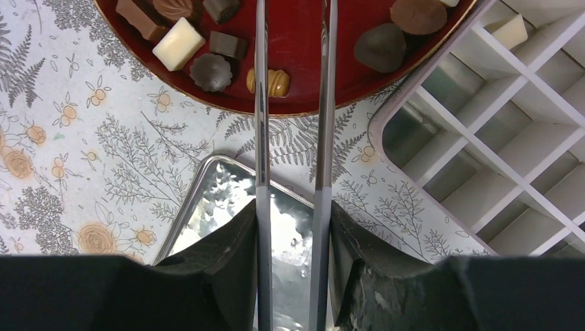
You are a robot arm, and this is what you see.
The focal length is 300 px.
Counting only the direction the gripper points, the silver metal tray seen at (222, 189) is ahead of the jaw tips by seven centimetres.
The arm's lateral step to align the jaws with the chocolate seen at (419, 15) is eight centimetres right.
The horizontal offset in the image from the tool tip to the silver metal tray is six centimetres left.
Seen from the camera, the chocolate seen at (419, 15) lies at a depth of twenty centimetres.
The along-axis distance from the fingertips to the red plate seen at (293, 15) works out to fifteen centimetres.
